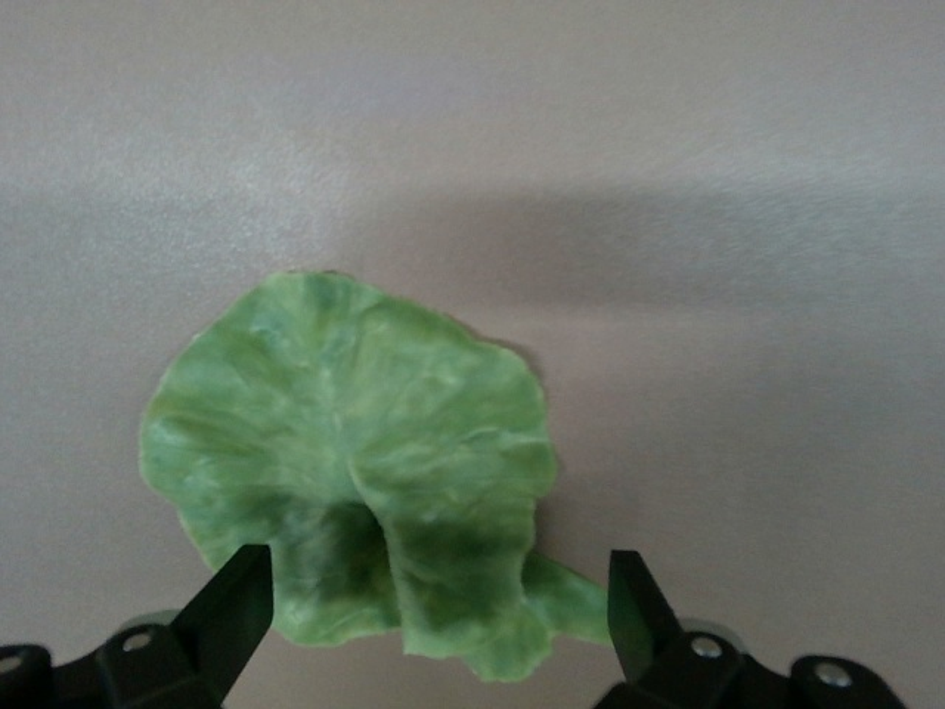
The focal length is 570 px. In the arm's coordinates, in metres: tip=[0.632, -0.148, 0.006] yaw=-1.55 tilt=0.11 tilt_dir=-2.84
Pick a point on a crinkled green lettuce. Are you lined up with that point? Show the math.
Crinkled green lettuce: at (335, 427)
Where the gripper would land: (441, 577)
Error right in the image ≈ -0.026 m
Error up in the image ≈ 0.048 m
Image right, in the arm's axes = (cos(yaw), sin(yaw)) = (cos(-1.55), sin(-1.55)) = (0.021, -1.000)
Image up, in the arm's axes = (-sin(yaw), cos(yaw)) = (1.000, 0.021)
Move = error right · image right + error up · image up = -0.026 · (0.021, -1.000) + 0.048 · (1.000, 0.021) = (0.047, 0.027) m
Goal = tip + move = (0.632, -0.148) + (0.047, 0.027) = (0.679, -0.121) m
Distance to move = √(0.047² + 0.027²) = 0.054 m
Lined up (within 0.02 m)? 0.054 ≥ 0.02, so no
